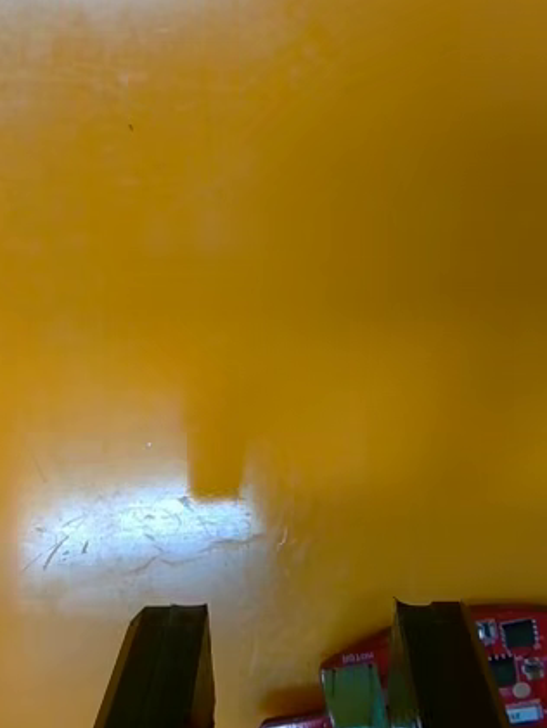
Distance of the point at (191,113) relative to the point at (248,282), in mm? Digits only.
26
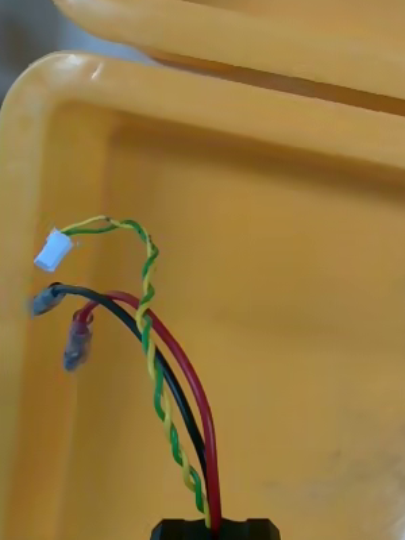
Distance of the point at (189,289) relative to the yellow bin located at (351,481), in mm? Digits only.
124
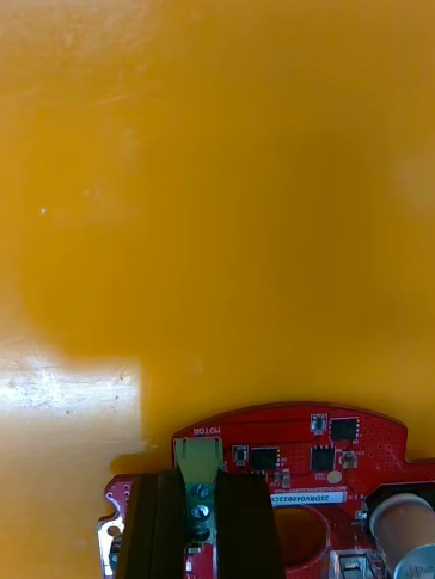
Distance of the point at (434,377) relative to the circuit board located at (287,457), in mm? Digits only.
38
